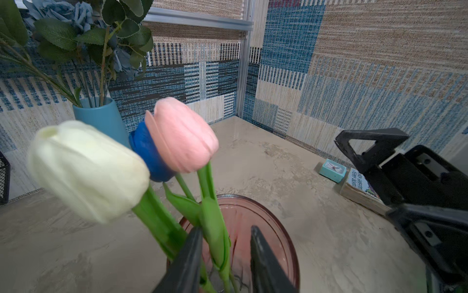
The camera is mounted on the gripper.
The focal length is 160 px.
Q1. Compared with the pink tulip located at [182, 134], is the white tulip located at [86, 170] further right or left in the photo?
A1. Left

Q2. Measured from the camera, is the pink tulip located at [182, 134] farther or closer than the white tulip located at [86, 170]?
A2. Farther

